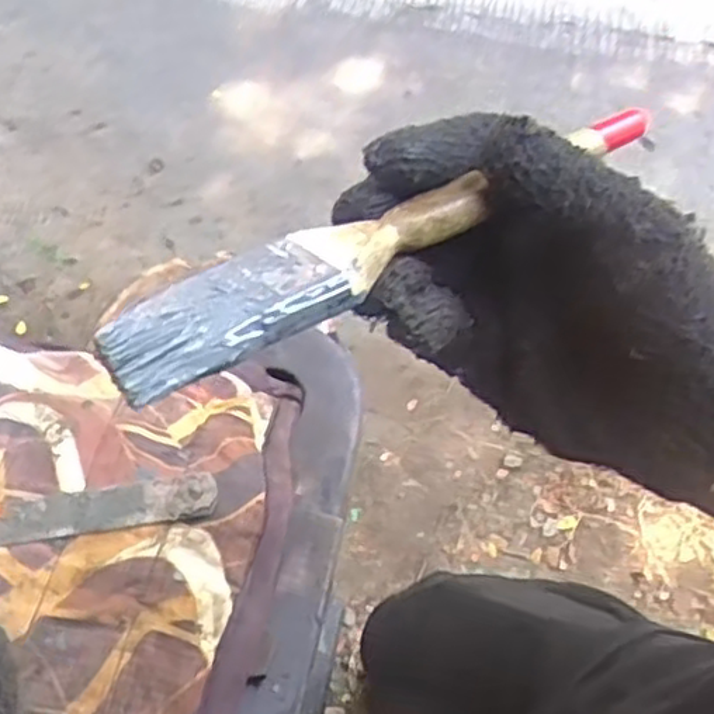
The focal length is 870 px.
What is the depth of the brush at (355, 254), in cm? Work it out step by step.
Edge pixels: (107, 369), (649, 121)
Real size parallel to the image plane ≈ 18.5 cm
Size in the image = √((649 - 107)² + (369 - 121)²) = 596 px
Distance = focal length · real size / size in the image = 870 · 18.5 / 596 = 27.0 cm
